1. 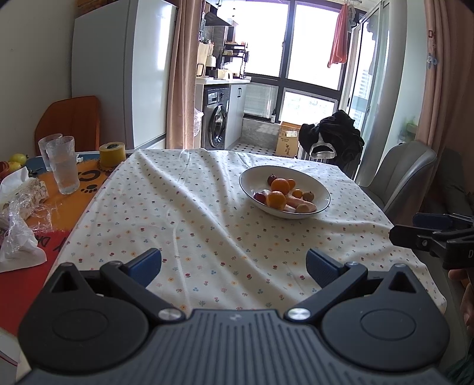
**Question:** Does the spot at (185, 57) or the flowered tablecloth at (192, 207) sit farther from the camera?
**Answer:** The spot at (185, 57) is more distant.

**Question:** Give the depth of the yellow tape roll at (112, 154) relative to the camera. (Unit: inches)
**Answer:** Maybe 20.8 inches.

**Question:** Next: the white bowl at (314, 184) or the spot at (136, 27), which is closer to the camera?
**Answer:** The white bowl at (314, 184), by the look of it.

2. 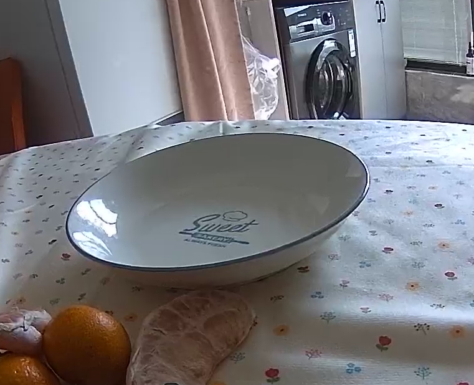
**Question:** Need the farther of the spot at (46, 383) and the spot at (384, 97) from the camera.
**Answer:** The spot at (384, 97) is farther.

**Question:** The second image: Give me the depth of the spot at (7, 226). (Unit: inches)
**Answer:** The spot at (7, 226) sits about 15.1 inches away.

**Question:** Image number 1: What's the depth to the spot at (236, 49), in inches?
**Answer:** The camera is 95.2 inches from the spot at (236, 49).

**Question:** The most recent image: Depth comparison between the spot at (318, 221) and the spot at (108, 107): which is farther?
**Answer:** That would be the spot at (108, 107).

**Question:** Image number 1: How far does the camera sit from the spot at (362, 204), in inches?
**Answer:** About 20.1 inches.

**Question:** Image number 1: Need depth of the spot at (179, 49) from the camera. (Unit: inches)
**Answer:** Its depth is about 41.9 inches.

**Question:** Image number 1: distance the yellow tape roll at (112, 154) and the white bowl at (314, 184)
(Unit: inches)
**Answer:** roughly 21.0 inches

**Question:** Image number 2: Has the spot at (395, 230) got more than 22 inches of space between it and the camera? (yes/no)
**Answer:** no

